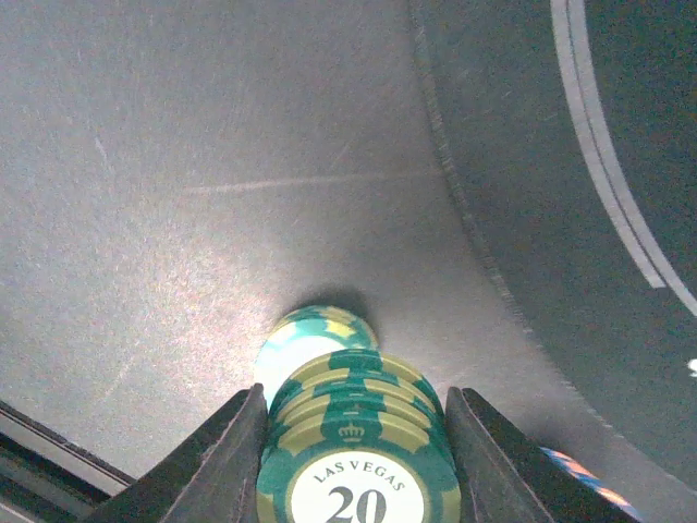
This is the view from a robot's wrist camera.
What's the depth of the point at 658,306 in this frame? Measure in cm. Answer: 14.9 centimetres
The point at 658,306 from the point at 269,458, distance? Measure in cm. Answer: 14.6 centimetres
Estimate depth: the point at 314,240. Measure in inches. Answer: 6.0 inches
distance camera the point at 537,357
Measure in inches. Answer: 6.2 inches
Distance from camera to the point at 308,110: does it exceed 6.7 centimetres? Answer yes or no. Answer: yes
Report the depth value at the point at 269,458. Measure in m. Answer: 0.075 metres
